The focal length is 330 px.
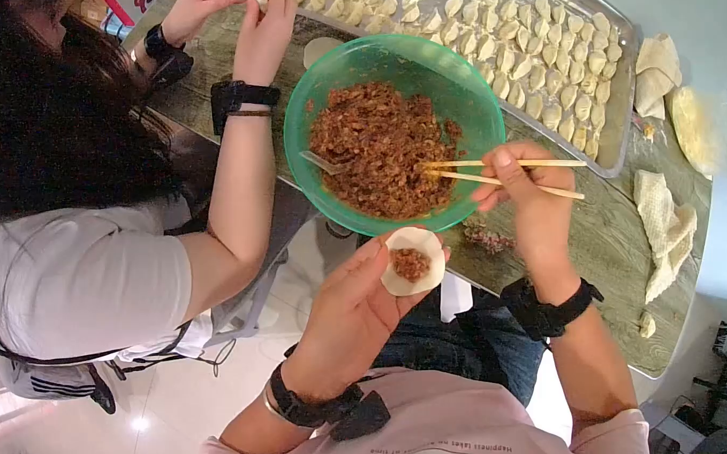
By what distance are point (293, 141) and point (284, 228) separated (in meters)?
0.278

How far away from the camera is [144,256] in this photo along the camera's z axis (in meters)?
0.253

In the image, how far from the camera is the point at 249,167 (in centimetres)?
35.0

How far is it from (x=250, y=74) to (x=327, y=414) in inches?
13.96

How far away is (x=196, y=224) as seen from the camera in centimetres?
51.8

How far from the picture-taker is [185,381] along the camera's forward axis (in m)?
1.045

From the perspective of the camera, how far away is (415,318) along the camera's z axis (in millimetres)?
556

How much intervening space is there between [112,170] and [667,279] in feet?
3.246

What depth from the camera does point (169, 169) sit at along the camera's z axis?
47.3cm

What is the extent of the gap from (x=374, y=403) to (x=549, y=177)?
24.4 cm

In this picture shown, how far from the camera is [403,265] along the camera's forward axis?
0.902 ft

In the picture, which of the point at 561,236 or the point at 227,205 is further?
the point at 227,205

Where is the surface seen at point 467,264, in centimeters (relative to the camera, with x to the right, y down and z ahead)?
(12.8, 4.6, 39.2)

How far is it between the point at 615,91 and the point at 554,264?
421mm

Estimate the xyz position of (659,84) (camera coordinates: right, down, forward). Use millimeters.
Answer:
(499, -246, 346)

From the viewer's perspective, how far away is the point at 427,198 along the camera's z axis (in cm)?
36.4

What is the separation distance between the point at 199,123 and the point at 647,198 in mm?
688

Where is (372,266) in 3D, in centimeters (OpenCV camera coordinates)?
(0.7, 3.0, 24.6)

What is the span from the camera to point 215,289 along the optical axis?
12.63 inches
